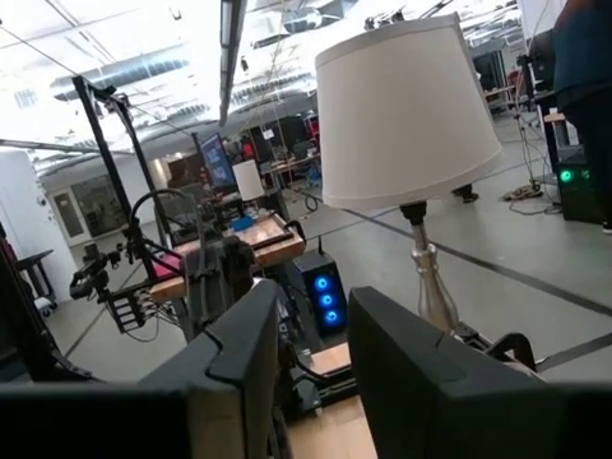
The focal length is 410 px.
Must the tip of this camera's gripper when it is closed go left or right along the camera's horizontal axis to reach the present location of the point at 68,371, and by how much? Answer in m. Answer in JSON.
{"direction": "left", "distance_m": 0.401}

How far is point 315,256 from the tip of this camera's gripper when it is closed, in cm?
283.6

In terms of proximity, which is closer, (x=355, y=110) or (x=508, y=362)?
(x=355, y=110)

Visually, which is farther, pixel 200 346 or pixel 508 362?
pixel 508 362

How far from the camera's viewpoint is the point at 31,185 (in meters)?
4.85

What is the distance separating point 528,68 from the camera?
3.82 m

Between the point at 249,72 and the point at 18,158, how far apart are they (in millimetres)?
3057

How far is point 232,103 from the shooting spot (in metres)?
5.35

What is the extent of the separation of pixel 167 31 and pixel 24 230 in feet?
9.62

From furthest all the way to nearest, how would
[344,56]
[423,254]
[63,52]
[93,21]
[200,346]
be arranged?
[63,52] > [93,21] > [423,254] > [344,56] > [200,346]

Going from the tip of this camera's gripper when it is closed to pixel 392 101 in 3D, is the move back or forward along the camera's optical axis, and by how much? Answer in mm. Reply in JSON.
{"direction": "forward", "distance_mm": 380}

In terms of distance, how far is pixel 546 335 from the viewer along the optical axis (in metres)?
2.16

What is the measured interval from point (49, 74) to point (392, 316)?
555.4 cm

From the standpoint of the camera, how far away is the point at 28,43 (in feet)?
12.17

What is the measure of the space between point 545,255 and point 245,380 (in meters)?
3.40

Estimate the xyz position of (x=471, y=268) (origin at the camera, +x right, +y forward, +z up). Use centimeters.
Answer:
(122.5, 317.4, -28.9)

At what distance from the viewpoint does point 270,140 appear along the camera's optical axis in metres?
5.61

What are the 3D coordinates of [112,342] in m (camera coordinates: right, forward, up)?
(-1.732, 3.588, -1.010)

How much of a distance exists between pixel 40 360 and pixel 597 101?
326.7 cm

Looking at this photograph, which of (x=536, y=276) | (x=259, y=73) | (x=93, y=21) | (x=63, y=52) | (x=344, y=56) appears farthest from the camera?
(x=259, y=73)

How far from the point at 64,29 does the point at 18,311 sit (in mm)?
4096

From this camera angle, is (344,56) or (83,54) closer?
(344,56)

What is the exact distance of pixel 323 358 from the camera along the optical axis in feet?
2.90

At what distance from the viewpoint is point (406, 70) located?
1.590 feet

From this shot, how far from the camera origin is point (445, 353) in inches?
2.64

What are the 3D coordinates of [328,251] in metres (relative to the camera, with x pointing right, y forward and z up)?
(0.235, 4.570, -0.241)

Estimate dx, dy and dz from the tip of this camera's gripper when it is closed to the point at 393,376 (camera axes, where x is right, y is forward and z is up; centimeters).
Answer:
(1.2, -3.7, -0.8)
